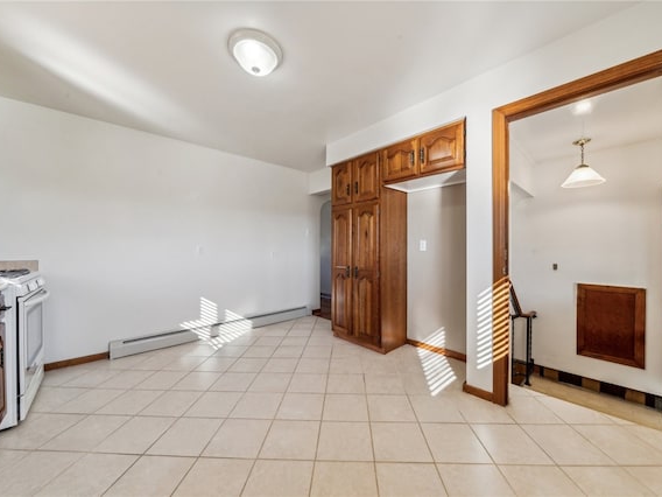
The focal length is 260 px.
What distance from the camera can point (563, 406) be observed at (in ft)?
6.26

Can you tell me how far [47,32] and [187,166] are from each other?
5.89ft

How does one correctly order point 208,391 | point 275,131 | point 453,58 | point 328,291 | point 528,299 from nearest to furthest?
point 453,58 < point 208,391 < point 275,131 < point 528,299 < point 328,291

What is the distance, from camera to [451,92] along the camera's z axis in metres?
2.24

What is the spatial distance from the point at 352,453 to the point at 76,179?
356 cm

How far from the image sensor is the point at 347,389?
87.5 inches

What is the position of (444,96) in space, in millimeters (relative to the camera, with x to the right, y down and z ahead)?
(1004, -1335, 2284)

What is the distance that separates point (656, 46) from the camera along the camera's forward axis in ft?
4.47

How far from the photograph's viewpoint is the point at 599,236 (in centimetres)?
334

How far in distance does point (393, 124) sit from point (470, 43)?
1.04 metres

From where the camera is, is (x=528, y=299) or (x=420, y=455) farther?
(x=528, y=299)

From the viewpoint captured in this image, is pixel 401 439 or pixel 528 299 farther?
pixel 528 299

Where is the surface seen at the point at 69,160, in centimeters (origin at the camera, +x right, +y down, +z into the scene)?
(-265, -90, 278)

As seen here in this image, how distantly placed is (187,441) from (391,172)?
2770mm

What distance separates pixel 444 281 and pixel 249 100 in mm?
2769

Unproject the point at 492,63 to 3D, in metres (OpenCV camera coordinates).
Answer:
(1.20, -1.37, 1.92)

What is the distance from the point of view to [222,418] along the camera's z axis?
6.14ft

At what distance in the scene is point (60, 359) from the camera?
270 centimetres

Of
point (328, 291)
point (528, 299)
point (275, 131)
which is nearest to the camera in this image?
point (275, 131)

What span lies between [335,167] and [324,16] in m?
1.98

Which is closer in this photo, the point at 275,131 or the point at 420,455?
the point at 420,455

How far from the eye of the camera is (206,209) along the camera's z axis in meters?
3.67

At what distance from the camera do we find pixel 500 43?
172 centimetres
